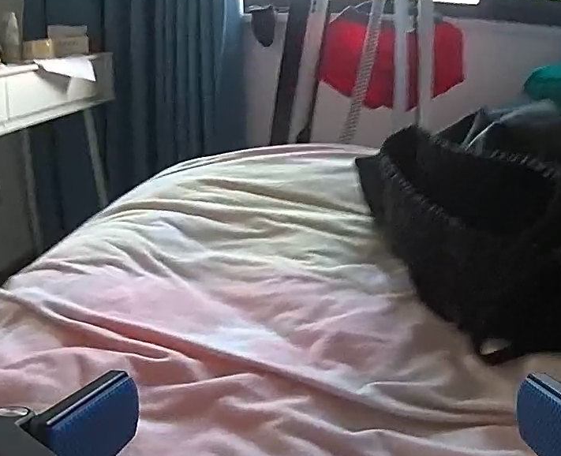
further back: the spot at x=345, y=378 or the pink bedsheet at pixel x=244, y=302 ... the pink bedsheet at pixel x=244, y=302
the pink bedsheet at pixel x=244, y=302 / the spot at x=3, y=252 distance ... 1834 millimeters
estimated depth of the spot at x=394, y=44 ... 1341 millimeters
the spot at x=317, y=273 camera range ... 468 millimeters
sensor-to-spot at x=271, y=355 distance ... 351 millimeters
the spot at x=489, y=20 depth (from camera) ... 1771 millimeters
the spot at x=3, y=252 observed depth ... 1974 millimeters
